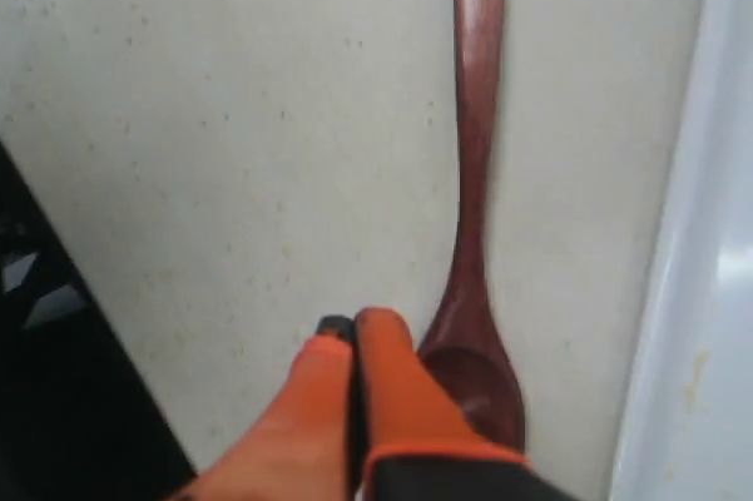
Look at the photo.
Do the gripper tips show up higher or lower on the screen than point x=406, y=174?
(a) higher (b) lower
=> b
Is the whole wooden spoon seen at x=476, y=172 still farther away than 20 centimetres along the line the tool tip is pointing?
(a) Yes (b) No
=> b
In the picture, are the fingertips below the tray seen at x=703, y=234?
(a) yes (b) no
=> a
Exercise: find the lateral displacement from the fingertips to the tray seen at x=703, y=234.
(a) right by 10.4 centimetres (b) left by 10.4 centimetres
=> a
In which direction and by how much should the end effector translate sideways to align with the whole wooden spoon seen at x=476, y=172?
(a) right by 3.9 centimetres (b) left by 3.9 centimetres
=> a
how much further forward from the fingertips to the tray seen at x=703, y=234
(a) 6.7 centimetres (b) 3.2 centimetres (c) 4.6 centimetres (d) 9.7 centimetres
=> a
